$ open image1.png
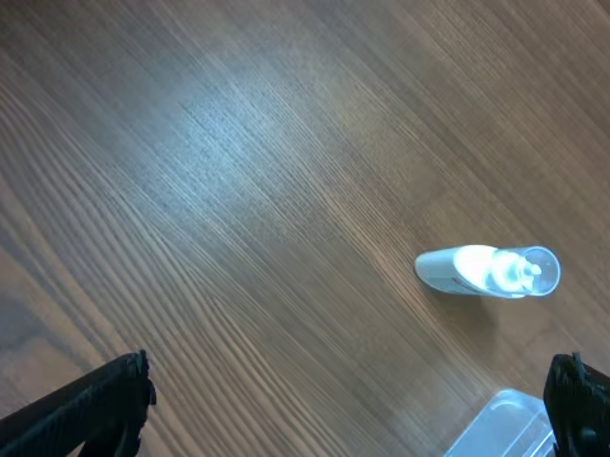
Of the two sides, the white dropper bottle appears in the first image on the right.
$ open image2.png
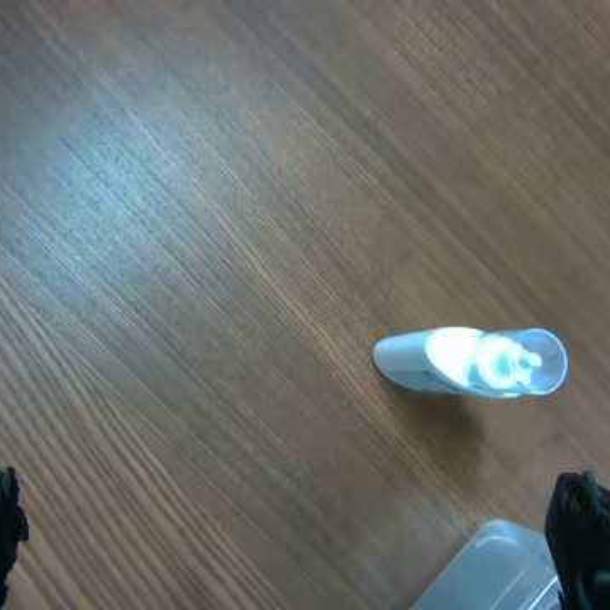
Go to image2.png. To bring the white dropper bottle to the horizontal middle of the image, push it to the left.
